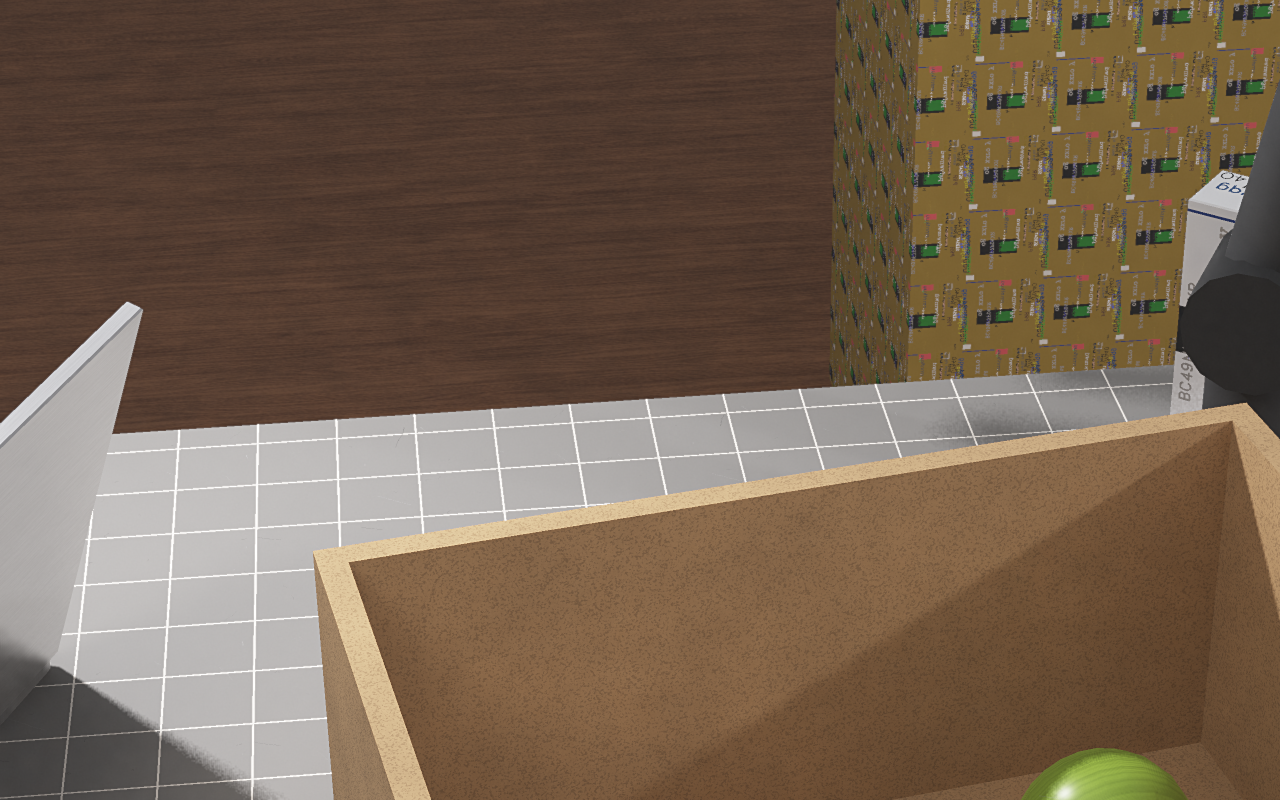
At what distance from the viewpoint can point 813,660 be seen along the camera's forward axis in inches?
48.77

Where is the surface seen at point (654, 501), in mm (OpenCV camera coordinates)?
(6, 41, 1189)

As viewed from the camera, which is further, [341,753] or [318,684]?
[318,684]

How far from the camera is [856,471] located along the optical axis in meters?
1.206

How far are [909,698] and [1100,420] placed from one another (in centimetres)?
35.7

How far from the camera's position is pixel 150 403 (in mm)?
3230

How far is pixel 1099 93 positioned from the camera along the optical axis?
2.627 meters

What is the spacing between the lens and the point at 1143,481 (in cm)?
124.0

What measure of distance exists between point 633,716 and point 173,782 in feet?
0.738

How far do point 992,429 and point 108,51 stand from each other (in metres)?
2.719

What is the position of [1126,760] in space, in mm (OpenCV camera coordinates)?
(196, 145, 1189)

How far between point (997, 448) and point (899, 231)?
60.48 inches

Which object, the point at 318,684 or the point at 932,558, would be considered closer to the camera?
the point at 932,558

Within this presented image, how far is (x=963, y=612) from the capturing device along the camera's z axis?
1248mm

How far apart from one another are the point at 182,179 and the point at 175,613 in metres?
2.349

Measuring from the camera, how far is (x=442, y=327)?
3370 mm

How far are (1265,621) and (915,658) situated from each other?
0.147 meters

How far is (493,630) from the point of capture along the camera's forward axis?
118.7 cm

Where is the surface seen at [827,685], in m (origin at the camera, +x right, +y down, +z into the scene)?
(0.079, 0.121, 1.247)

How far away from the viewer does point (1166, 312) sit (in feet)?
9.013
